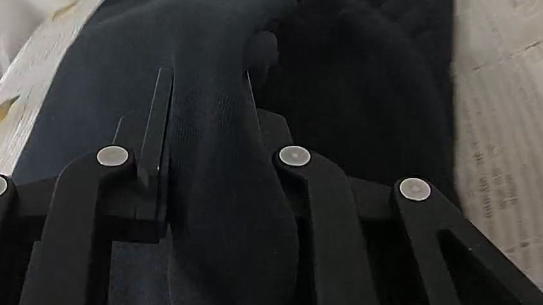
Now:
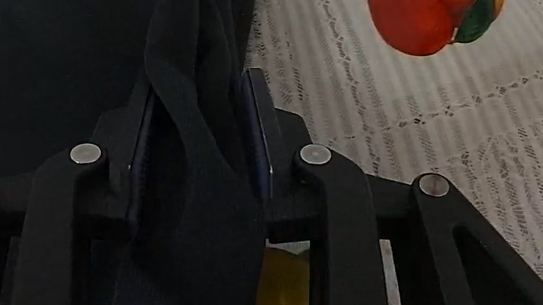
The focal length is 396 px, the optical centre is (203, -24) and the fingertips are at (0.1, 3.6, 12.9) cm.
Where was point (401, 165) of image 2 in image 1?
out of view
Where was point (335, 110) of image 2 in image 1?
[541, 209]
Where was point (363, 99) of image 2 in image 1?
out of view
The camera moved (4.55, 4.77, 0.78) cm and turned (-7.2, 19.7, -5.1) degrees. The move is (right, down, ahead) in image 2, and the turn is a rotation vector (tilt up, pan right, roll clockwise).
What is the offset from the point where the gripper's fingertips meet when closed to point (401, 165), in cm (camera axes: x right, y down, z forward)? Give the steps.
Match in image 1: out of view, so can't triangulate
Depth by eye ~ 13.5 cm
Right of the camera ~ 8.2 cm
Down from the camera ~ 7.8 cm
Offset = (right, down, depth) - fingertips = (8.2, 7.8, 13.5) - (0.1, 3.6, 12.9) = (8.1, 4.2, 0.6) cm
Would closing now pinch that exact spot? no
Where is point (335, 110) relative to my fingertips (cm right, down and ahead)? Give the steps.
Match in image 1: (541, 209)
Lens distortion: too large to triangulate
Depth by eye ~ 16.4 cm
Right of the camera ~ 5.9 cm
Down from the camera ~ 6.0 cm
Offset = (right, down, depth) - fingertips = (5.9, 6.0, 16.4) - (0.1, 3.6, 12.9) = (5.8, 2.4, 3.5) cm
Would closing now pinch that exact spot? no
